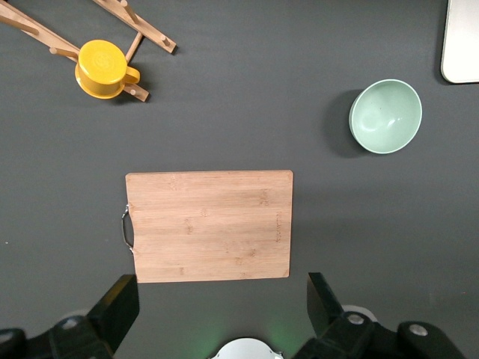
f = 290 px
Prompt: Along the approach axis only, how far from the fingertips to the wooden cutting board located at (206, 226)?
Response: 43.5 cm

Prompt: Is the wooden cutting board to the gripper's left or to its right?
Response: left

